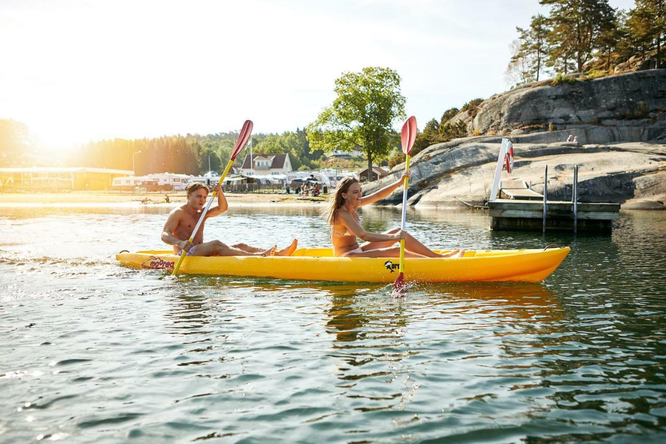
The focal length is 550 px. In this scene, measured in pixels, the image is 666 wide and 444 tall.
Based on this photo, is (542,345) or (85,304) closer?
(542,345)

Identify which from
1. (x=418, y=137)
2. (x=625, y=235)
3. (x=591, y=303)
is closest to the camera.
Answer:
(x=591, y=303)

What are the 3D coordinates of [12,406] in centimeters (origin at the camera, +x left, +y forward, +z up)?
(240, 414, -138)

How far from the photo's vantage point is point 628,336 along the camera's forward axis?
5949mm

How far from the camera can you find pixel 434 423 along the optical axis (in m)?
3.83

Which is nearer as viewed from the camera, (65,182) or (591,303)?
(591,303)

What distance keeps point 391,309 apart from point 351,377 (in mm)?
2610

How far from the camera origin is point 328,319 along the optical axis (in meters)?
6.81

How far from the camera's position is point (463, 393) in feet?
14.2

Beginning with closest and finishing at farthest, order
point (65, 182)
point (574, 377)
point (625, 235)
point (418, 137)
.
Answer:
point (574, 377) → point (625, 235) → point (418, 137) → point (65, 182)

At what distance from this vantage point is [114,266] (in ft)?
36.2

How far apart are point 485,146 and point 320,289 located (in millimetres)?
32350

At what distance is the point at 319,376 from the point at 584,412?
2.08m

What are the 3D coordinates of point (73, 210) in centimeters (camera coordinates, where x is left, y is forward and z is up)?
(1566, 3341, 72)

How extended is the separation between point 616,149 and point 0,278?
3528 centimetres

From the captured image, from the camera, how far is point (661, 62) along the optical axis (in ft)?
144

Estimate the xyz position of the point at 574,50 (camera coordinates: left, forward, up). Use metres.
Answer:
(-21.15, 48.62, 15.06)

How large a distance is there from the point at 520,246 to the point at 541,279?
5.94m

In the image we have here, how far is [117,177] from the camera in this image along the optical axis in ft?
252

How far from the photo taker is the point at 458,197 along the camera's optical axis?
33.9m

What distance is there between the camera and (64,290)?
28.7 feet

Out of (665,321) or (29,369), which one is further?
(665,321)

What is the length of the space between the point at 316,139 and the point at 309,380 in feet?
166
